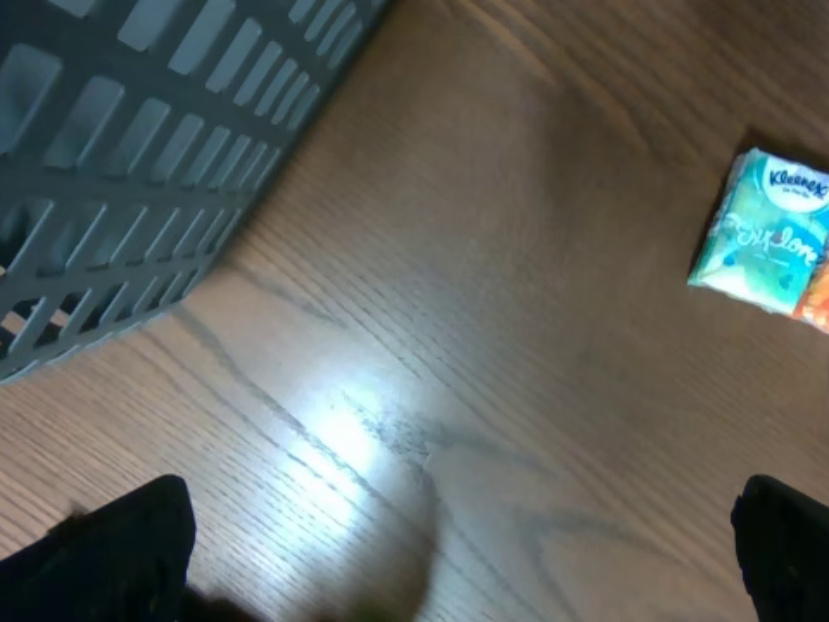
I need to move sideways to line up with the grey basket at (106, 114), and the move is 9.6 centimeters left.
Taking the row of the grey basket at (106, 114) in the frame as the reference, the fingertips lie below it.
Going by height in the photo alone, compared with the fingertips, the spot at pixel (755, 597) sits lower.
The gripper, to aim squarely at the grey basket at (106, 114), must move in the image up.
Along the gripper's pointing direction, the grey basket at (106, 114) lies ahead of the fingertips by 8.9 centimeters.
